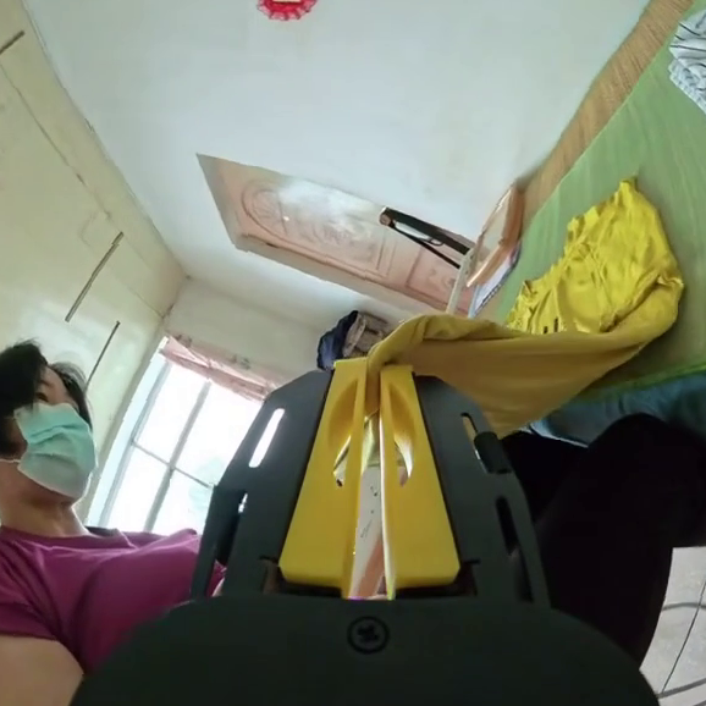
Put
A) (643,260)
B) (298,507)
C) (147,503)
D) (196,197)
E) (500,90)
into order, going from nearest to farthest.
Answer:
(298,507) → (643,260) → (500,90) → (196,197) → (147,503)

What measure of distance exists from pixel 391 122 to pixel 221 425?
124.77 inches

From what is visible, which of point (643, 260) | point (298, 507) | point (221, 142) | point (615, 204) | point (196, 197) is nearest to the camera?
point (298, 507)

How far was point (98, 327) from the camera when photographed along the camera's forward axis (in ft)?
8.840

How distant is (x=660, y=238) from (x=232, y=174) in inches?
88.03

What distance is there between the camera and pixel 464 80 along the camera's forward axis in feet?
2.933

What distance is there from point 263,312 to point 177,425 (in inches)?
61.53

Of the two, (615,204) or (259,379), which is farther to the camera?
(259,379)

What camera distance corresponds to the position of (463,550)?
2.32 inches

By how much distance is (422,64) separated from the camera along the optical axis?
0.900m

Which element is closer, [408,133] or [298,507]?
[298,507]

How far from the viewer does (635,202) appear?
1.386 feet

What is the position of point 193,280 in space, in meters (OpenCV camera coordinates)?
(-1.830, -0.840, 3.671)

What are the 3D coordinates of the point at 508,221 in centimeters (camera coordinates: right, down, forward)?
(55.0, -47.5, 110.2)

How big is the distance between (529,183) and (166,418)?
152.90 inches

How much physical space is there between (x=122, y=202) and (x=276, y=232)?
56.40 inches

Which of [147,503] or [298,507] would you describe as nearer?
[298,507]

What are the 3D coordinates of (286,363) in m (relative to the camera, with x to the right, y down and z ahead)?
(-0.665, 0.099, 3.377)

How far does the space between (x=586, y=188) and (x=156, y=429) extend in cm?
413.2

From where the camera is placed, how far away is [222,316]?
3541 millimetres

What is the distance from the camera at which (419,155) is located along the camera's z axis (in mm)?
1289

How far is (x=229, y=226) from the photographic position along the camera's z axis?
2.489 m

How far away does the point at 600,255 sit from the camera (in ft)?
1.706
